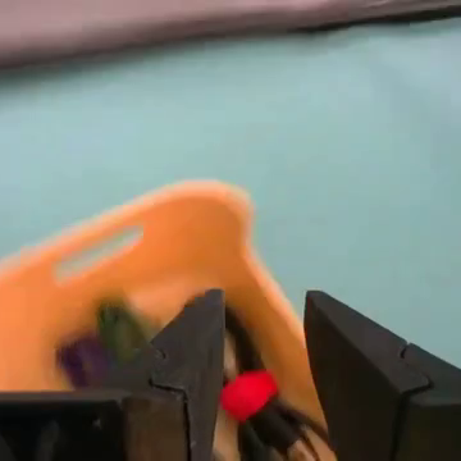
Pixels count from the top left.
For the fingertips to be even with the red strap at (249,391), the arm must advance 0.08 meters.
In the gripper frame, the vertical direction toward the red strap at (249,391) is down.
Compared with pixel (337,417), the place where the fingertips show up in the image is higher.
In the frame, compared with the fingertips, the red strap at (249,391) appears lower.
